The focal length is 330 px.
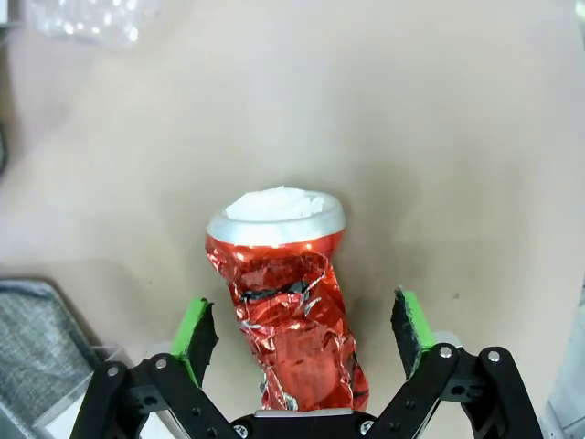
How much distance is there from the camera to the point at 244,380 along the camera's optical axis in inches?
7.44

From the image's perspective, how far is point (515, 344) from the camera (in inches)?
6.54

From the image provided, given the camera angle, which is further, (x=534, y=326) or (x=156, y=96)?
(x=534, y=326)

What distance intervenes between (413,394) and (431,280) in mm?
86

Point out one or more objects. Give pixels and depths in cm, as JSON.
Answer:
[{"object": "red can", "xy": [279, 275], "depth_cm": 11.2}]

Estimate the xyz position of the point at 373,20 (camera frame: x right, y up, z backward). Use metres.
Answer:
(0.033, 0.084, -0.115)

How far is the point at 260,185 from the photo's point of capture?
0.473ft

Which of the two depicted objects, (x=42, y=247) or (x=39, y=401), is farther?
(x=42, y=247)

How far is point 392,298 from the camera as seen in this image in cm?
15.9

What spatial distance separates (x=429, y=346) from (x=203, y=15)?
156mm

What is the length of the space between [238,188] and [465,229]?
0.108m

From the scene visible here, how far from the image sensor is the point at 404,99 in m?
0.126

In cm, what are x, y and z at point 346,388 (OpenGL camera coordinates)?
(2.2, -6.5, -12.1)

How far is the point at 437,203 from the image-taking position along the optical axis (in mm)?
140

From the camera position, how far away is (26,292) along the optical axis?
0.165 m

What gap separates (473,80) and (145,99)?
146 millimetres

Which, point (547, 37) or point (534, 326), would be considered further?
point (534, 326)

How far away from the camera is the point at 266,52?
12.4 centimetres
